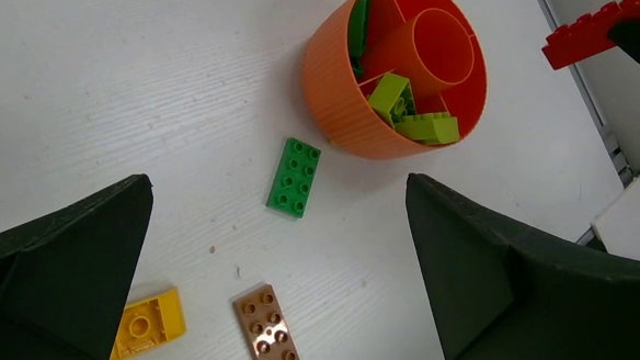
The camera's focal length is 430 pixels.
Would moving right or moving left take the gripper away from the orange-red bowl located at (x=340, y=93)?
left
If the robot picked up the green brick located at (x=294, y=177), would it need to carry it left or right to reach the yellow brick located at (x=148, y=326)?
left
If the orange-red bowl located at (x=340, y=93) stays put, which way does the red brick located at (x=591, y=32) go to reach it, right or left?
left
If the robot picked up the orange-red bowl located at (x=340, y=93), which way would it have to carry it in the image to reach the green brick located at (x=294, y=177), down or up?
down
